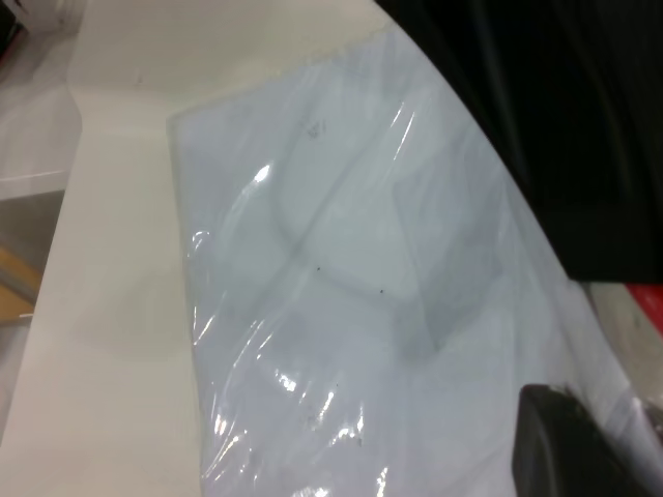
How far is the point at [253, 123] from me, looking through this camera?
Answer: 36.1 centimeters.
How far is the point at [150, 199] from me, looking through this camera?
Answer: 35.6 centimeters.
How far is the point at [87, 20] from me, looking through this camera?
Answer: 46.4 centimeters.
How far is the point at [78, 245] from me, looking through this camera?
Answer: 35.5 centimeters.
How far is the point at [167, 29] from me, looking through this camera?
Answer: 42.9 centimeters.
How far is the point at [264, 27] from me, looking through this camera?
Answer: 39.9 centimeters.
